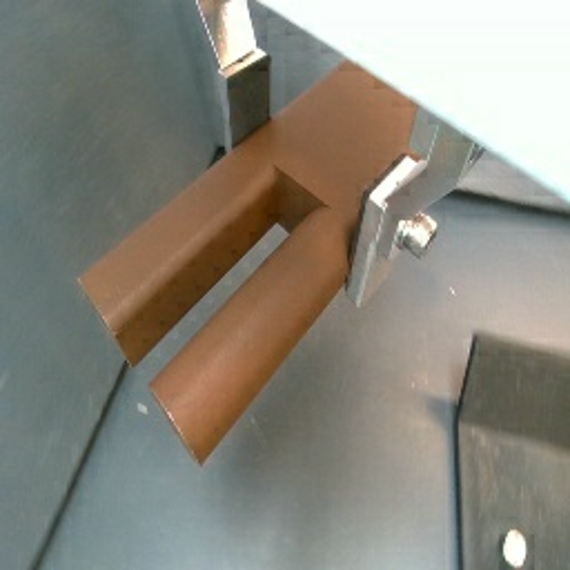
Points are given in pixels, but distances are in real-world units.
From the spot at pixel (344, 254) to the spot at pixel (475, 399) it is 11.7 cm.
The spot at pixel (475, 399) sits 19.6 cm from the camera.
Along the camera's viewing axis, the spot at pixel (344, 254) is 13.9 cm out.
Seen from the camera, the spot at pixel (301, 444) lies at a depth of 20.4 cm.
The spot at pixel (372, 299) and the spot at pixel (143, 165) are 18.3 cm apart.
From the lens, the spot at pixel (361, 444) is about 20.3 cm away.
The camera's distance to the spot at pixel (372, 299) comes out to 24.7 cm.
